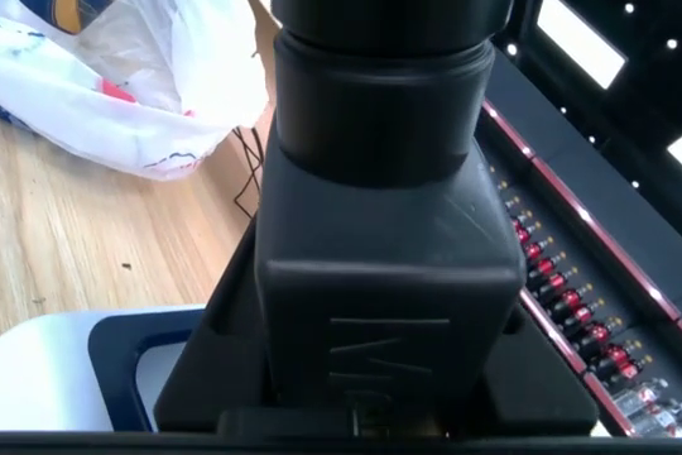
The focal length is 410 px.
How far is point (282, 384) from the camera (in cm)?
7.1
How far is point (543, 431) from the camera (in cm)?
6.4
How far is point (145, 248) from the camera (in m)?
0.28
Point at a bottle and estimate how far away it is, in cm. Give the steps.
Location: (635, 398)
Edges: (618, 408), (667, 383)
Size in the image = sqrt((667 - 618)^2 + (408 - 383)^2) = 55 px
Real size ≈ 22.1 cm
Depth = focal length * real size / size in the image = 410 * 22.1 / 55 = 164.7 cm
